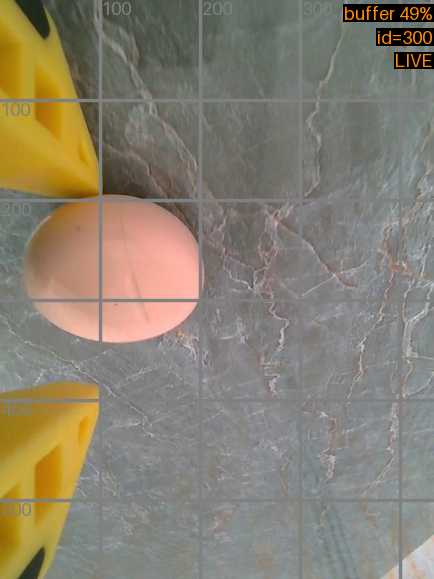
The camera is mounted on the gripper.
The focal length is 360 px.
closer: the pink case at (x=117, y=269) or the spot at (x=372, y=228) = The pink case at (x=117, y=269)
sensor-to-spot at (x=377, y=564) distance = 40 centimeters
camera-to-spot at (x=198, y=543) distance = 29 centimeters
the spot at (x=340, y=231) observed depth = 12 centimeters
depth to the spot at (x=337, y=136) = 10 centimeters
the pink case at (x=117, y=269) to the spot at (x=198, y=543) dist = 30 centimeters
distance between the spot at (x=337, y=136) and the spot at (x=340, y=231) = 3 centimeters
